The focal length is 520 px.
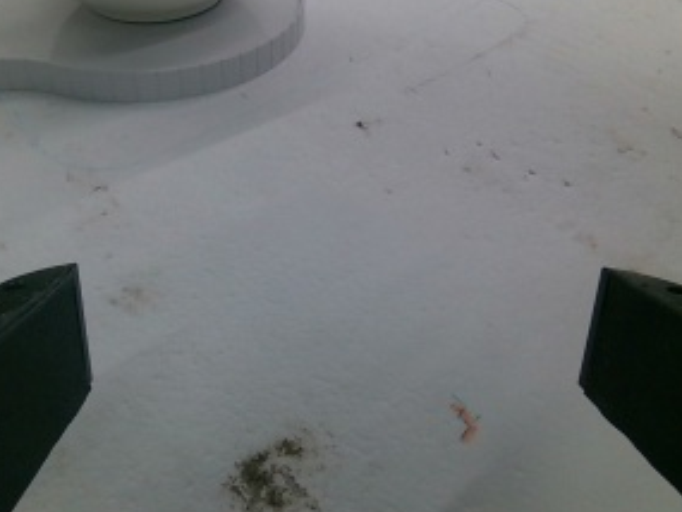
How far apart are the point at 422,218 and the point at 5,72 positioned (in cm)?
20.3

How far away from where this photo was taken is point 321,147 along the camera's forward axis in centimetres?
23.1

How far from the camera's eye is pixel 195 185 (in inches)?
8.05

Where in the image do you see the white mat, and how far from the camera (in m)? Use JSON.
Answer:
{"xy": [350, 211], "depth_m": 0.204}

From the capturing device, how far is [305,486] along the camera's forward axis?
0.133 m

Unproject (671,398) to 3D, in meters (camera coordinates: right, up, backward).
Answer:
(0.049, -0.021, -0.082)

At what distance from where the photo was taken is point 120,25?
257 mm

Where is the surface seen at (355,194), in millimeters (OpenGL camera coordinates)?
(5, 25, -212)

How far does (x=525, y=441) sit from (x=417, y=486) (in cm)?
3.5

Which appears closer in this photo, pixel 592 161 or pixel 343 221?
pixel 343 221

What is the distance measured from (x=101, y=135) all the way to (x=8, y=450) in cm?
18.6

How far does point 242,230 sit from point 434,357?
0.267 feet

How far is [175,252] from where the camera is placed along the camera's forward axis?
180 millimetres

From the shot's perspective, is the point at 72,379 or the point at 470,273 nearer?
the point at 72,379

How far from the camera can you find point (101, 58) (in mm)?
233

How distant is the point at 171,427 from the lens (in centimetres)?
13.8

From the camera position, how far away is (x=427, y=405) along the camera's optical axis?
0.502 ft

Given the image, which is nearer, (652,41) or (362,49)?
(362,49)
